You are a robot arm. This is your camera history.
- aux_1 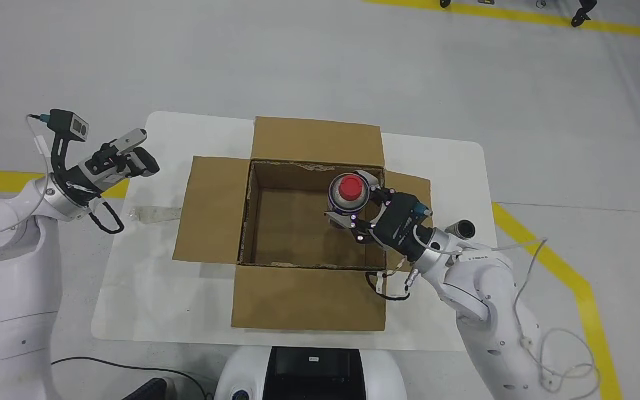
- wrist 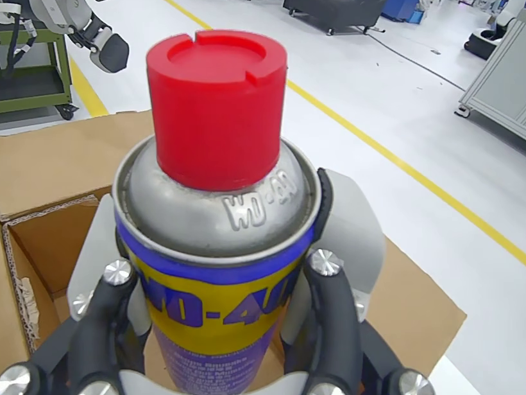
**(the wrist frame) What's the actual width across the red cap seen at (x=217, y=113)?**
3 centimeters

